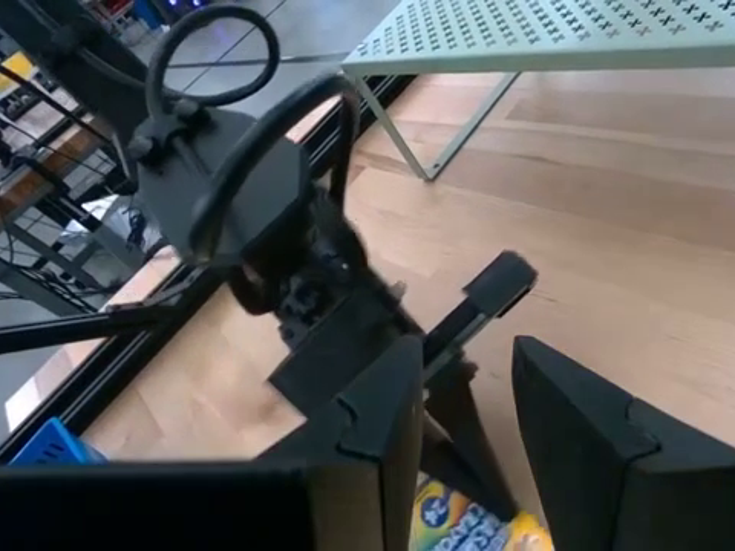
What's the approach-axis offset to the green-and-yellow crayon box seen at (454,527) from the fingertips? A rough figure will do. 4 in
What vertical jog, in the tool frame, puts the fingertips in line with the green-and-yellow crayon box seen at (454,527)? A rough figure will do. down: 7 in
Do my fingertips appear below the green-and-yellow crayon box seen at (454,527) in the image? no
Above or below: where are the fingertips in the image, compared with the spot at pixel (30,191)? below
